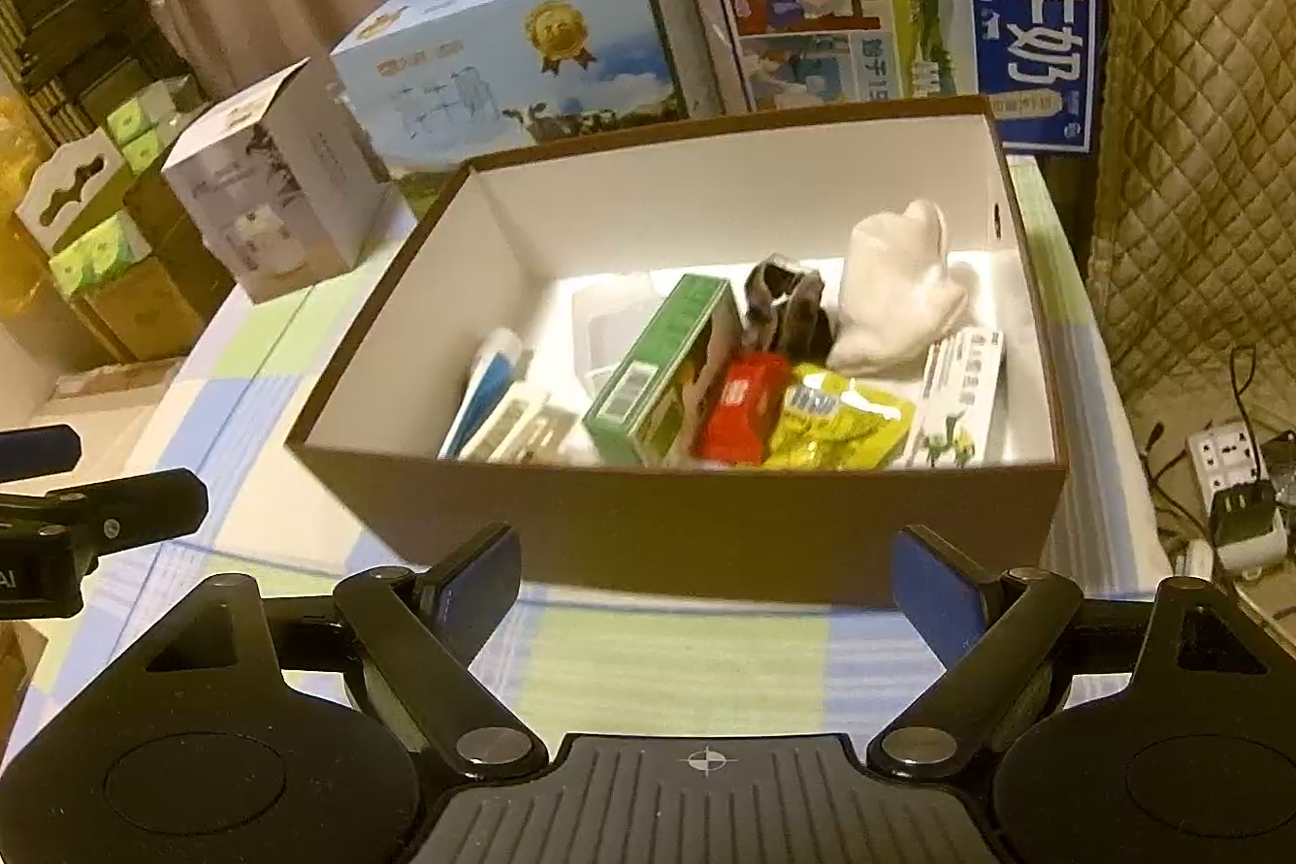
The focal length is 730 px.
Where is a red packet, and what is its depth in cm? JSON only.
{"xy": [745, 408], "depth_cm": 37.2}
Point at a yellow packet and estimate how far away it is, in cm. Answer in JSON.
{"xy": [839, 428], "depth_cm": 36.6}
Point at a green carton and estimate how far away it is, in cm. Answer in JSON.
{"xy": [664, 367], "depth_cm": 36.4}
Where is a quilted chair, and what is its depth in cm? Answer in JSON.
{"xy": [1260, 127], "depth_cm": 46.8}
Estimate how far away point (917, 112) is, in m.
0.376
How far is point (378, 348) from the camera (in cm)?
37.3
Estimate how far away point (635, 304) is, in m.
0.486
